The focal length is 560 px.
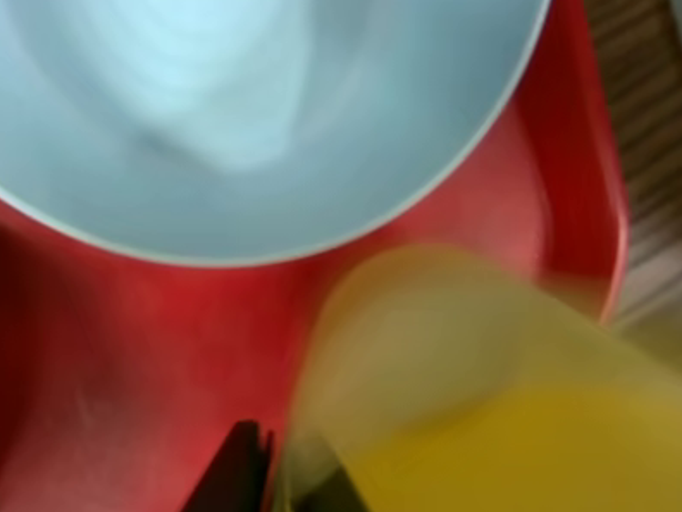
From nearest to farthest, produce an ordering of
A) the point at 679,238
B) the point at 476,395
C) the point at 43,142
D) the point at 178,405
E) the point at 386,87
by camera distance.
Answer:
the point at 43,142 < the point at 386,87 < the point at 178,405 < the point at 476,395 < the point at 679,238

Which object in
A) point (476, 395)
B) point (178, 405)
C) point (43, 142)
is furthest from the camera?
point (476, 395)

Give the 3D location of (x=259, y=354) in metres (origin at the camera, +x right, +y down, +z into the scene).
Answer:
(-0.023, 0.027, 0.151)

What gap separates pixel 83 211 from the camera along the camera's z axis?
88mm

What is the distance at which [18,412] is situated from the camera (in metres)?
0.132

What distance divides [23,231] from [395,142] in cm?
8.7

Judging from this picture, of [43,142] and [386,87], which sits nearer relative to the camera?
[43,142]

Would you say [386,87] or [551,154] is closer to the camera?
[386,87]

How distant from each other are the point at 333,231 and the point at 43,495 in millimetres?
110

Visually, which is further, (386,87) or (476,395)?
(476,395)

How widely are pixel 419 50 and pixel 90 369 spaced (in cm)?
10.9

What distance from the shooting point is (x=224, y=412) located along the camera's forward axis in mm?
151

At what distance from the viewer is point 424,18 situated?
0.119 m

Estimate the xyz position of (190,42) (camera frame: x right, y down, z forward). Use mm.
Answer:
(-35, -49, 124)

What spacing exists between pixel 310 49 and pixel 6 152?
7.4 cm

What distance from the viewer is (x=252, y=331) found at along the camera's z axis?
0.488 ft

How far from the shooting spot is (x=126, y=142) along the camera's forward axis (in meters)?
0.117

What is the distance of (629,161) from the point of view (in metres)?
0.181

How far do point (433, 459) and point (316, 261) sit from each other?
68 mm

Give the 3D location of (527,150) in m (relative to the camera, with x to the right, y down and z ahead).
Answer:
(0.053, -0.030, 0.166)

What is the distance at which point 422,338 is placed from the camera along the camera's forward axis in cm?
16.3

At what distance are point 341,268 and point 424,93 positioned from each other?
0.186 feet

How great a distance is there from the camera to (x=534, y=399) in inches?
6.90
